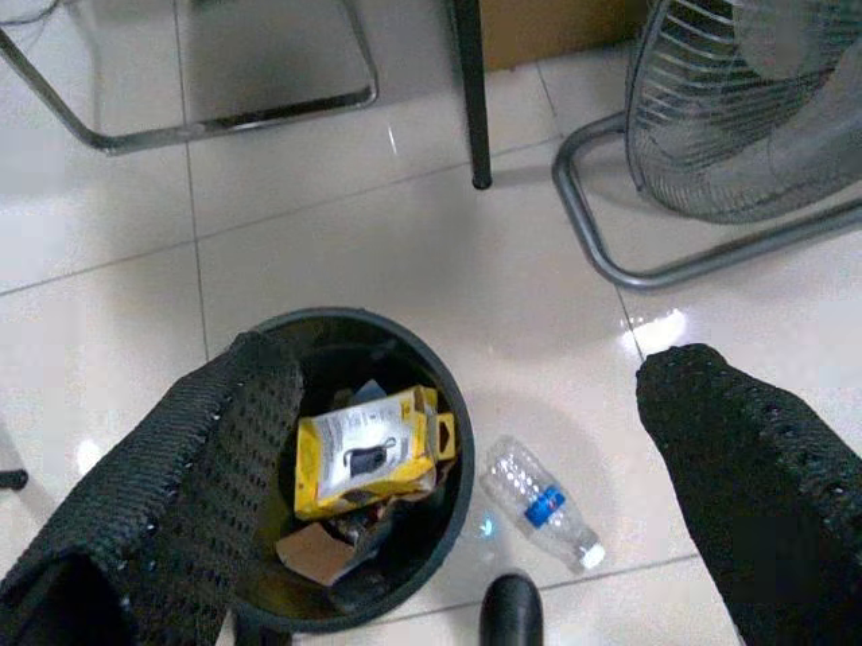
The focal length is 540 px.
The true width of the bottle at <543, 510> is 7 cm.
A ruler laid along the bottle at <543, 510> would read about 17 cm.
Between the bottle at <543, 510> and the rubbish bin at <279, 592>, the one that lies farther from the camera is the bottle.
